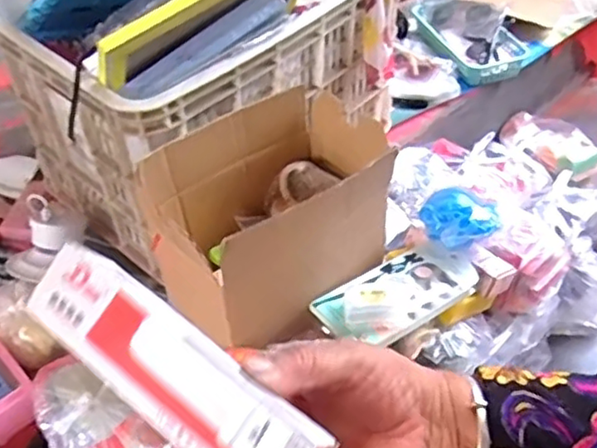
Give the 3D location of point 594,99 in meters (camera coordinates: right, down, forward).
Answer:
(0.688, -0.290, 1.489)

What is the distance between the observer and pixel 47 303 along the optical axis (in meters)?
0.286

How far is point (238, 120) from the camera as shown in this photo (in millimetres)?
706

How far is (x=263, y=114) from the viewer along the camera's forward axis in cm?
72.2

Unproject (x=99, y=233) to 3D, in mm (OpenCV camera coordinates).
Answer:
(-289, 14, 932)

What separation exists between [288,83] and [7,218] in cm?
47.7

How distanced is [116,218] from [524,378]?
65.0 cm

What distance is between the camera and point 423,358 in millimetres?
733

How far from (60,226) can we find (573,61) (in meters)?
1.133

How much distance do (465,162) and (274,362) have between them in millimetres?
848

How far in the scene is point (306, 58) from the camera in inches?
32.74

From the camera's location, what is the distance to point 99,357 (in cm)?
27.4

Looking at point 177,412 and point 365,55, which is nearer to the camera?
point 177,412

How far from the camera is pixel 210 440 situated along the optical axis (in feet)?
0.820

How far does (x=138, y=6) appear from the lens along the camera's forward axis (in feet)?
2.558

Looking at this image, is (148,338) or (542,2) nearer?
(148,338)

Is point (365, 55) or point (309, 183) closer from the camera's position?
point (309, 183)

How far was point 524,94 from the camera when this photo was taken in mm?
1384

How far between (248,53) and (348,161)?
167 mm

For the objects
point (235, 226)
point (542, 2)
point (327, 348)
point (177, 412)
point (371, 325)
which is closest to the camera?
point (177, 412)

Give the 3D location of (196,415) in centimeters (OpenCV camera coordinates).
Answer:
(-4.1, 7.6, 25.5)

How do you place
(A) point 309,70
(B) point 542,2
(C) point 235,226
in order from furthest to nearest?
(B) point 542,2
(A) point 309,70
(C) point 235,226

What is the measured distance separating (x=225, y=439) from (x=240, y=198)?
1.737 feet
